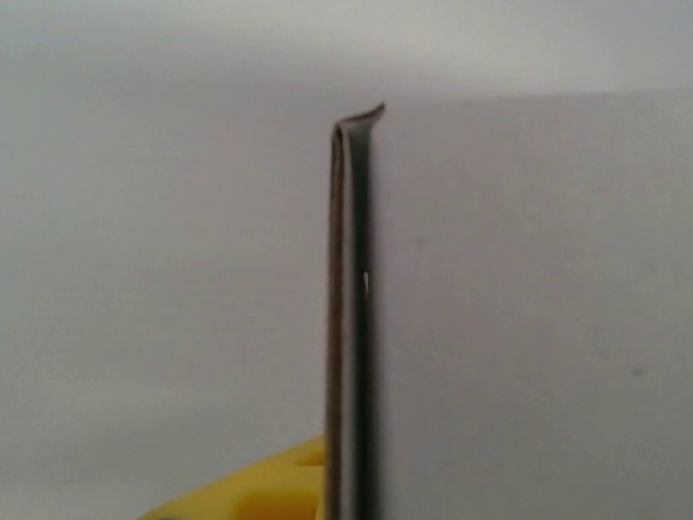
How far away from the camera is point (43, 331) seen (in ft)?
0.66

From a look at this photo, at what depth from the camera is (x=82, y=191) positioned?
221mm

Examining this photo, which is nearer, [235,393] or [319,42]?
[235,393]

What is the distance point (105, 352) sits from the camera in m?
0.20

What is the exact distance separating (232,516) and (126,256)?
0.553ft

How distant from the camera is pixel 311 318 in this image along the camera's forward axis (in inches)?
9.10

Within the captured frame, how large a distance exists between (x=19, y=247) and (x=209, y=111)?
0.09 meters

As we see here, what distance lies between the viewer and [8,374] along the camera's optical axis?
19.3 centimetres

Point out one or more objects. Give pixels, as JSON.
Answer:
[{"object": "box", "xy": [349, 336]}]

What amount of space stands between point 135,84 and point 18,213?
0.232 feet

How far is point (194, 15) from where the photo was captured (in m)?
0.27

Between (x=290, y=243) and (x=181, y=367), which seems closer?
(x=181, y=367)

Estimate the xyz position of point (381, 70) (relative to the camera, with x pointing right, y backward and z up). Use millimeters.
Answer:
(18, -288, 95)

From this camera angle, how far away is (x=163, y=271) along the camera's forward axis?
0.22 meters

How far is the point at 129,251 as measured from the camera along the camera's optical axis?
8.61 inches

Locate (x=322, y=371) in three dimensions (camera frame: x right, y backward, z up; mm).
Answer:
(-9, -223, -42)

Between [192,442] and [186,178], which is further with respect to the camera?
[186,178]

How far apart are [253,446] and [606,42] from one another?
0.32 m
